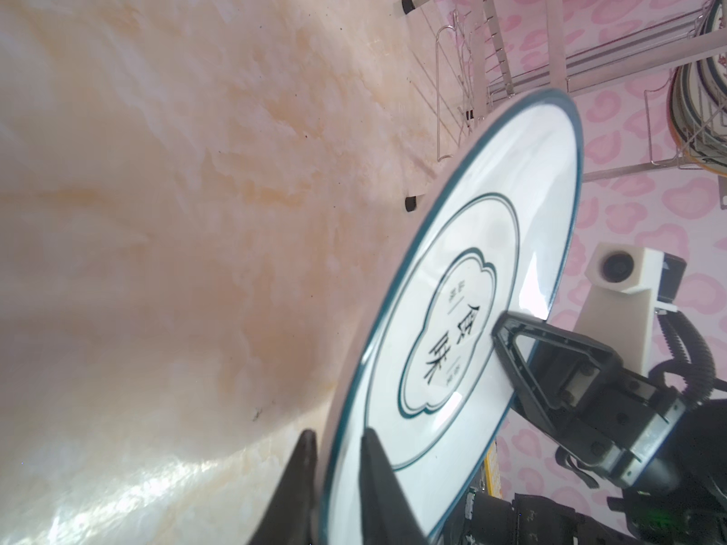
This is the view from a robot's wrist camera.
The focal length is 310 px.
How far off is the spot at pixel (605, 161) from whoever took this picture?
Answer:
About 27.4 inches.
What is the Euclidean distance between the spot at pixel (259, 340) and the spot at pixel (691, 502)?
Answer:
About 12.5 inches.
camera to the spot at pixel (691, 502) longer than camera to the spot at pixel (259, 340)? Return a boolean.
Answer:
True
